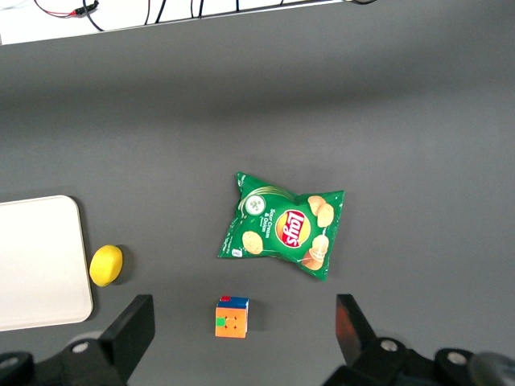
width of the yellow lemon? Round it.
5 centimeters
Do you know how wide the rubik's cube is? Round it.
5 centimeters
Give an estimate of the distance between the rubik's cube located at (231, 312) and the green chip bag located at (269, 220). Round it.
18 centimeters
